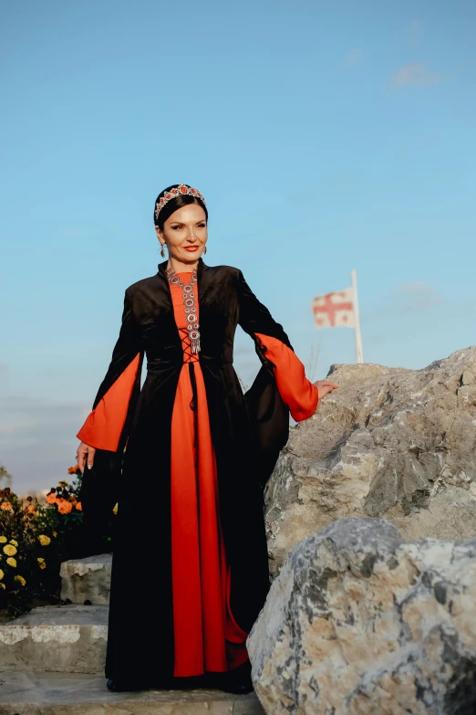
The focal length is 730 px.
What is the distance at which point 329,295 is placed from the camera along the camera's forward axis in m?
10.8

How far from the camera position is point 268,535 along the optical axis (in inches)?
139

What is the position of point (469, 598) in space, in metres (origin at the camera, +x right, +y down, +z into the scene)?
(0.63, 0.65, 1.98)

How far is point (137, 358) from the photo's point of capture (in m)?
3.67

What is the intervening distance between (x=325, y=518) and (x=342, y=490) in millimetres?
161

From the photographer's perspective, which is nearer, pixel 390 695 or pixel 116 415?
pixel 390 695

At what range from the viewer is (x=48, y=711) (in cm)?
336

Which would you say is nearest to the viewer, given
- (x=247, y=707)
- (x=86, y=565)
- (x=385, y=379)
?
(x=247, y=707)

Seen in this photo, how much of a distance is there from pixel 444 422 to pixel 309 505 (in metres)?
0.77

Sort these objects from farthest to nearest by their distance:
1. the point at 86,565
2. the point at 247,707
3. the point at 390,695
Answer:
the point at 86,565 → the point at 247,707 → the point at 390,695

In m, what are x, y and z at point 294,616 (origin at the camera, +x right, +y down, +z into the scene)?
(0.18, 0.82, 2.32)

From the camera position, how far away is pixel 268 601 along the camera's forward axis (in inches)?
103

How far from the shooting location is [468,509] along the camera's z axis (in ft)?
11.2

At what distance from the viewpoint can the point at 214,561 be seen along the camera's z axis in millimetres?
3285

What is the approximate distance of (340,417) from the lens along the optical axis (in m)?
3.90

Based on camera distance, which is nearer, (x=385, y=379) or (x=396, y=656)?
(x=396, y=656)

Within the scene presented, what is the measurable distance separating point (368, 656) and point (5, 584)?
3587mm

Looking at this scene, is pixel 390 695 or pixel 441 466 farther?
pixel 441 466

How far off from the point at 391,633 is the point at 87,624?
2621mm

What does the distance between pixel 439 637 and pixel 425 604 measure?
10 centimetres

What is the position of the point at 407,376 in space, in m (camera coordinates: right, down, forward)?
(0.90, 0.10, 3.90)

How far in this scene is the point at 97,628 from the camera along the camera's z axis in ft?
13.7

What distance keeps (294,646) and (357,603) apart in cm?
28
